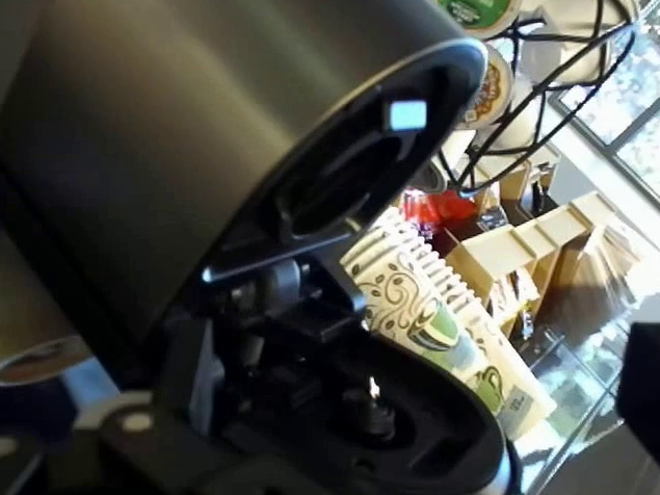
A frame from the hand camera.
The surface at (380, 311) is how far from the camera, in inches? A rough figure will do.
Close to 23 inches.

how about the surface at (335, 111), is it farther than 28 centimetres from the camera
no

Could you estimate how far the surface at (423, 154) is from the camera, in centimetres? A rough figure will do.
Depth: 28 centimetres.

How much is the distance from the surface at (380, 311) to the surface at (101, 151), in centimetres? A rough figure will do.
38 centimetres

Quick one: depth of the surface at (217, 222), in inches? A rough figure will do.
Estimated at 8 inches.

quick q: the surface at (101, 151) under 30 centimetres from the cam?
yes

